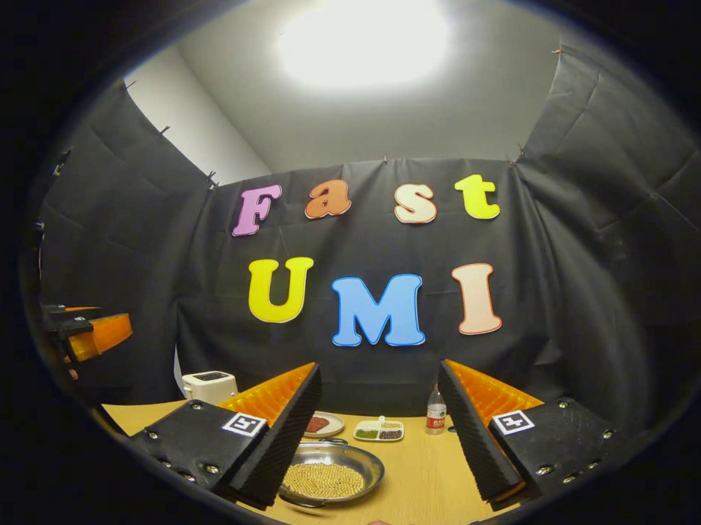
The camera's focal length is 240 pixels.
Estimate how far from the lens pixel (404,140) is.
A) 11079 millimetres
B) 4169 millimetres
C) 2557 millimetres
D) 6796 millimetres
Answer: C
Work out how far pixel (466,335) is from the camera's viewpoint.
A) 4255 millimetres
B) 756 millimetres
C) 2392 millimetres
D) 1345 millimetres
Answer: B
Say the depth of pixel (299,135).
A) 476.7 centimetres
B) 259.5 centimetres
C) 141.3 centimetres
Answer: B
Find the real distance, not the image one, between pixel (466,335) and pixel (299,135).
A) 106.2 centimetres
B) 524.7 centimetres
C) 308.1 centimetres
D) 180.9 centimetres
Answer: C
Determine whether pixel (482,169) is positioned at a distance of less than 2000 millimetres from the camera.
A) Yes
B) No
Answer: A
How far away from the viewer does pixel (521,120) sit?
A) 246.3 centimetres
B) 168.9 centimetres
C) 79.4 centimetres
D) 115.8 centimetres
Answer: B
